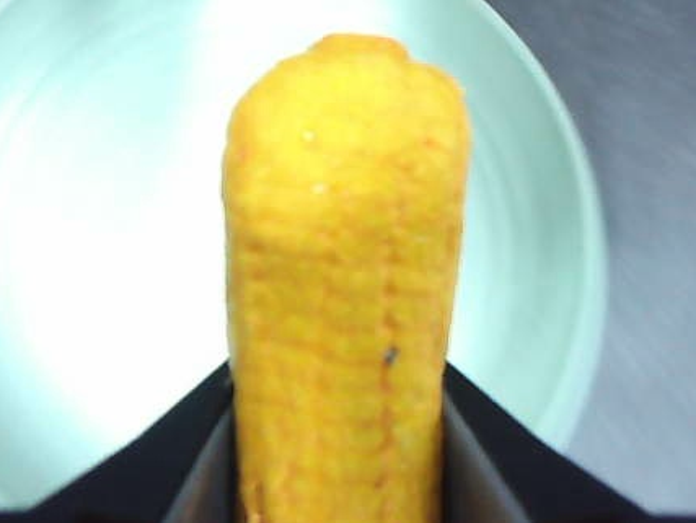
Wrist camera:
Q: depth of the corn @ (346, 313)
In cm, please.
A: 9.1 cm
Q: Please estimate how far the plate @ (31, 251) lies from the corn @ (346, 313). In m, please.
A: 0.162 m
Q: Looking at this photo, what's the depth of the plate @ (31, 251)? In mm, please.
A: 222 mm
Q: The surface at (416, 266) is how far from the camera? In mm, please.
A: 93 mm
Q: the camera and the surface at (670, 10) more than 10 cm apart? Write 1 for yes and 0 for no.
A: 1
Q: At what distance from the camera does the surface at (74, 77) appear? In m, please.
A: 0.208 m
